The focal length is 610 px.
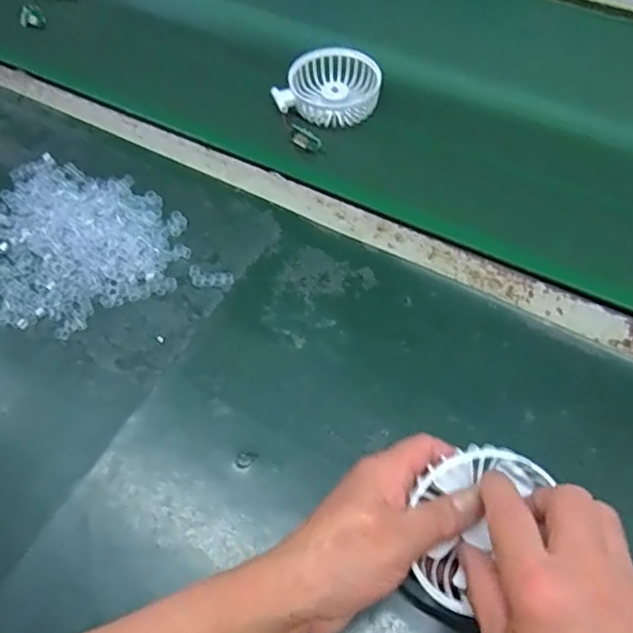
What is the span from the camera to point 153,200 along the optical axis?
1.764 ft

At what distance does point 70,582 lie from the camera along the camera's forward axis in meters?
0.38

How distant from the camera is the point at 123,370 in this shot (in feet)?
1.49

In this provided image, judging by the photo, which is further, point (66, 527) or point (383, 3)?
point (383, 3)

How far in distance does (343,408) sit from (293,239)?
0.517 feet

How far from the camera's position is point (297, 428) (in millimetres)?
432

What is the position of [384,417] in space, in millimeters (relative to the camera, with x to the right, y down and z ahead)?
(49, 73, 437)

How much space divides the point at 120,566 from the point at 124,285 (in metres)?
0.21

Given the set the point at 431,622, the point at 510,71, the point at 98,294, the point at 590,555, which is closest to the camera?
the point at 590,555

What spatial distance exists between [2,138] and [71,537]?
399 millimetres

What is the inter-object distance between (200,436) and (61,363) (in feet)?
0.42

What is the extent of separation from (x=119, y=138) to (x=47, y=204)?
0.345 ft

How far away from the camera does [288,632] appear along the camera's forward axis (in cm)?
30.8

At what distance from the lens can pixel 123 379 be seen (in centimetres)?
45.2

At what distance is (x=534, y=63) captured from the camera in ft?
2.30

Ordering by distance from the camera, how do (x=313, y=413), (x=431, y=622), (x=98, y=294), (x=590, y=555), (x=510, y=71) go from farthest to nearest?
(x=510, y=71)
(x=98, y=294)
(x=313, y=413)
(x=431, y=622)
(x=590, y=555)

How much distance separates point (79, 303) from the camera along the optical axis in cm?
48.5

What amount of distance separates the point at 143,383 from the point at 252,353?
0.08 meters

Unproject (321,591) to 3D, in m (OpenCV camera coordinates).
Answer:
(0.002, 0.135, 0.296)

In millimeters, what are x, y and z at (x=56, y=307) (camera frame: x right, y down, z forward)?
(-207, -7, 483)

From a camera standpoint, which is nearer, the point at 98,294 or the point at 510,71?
the point at 98,294

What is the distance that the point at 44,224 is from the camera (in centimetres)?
52.0
